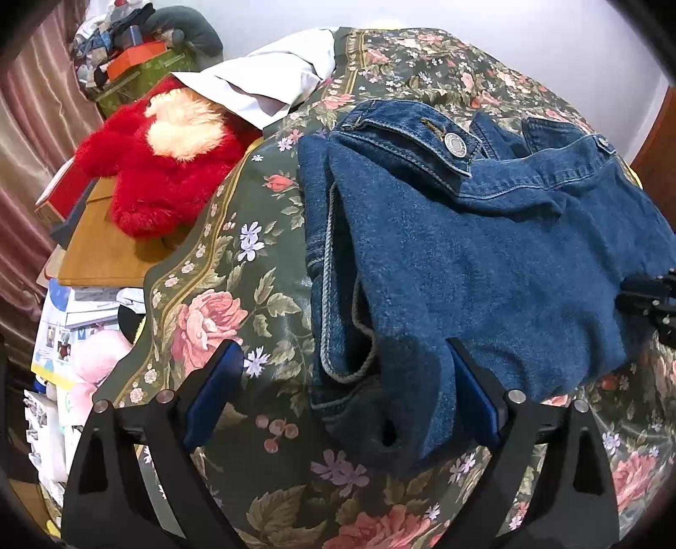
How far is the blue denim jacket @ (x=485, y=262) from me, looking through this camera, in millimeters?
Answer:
It's roughly 128 millimeters from the lens.
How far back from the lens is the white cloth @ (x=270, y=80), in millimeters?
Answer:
Roughly 302 millimeters from the viewpoint.
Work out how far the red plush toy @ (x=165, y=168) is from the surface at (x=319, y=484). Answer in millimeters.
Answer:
The distance is about 308 millimeters.
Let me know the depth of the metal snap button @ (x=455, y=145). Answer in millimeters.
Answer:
It's about 126 millimeters away.
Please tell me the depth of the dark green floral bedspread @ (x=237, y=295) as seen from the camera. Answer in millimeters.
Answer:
Looks like 140 millimeters.
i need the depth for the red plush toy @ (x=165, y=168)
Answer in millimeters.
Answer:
Maybe 220 millimeters.
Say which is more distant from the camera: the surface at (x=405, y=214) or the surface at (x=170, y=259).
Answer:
The surface at (x=170, y=259) is the farther one.
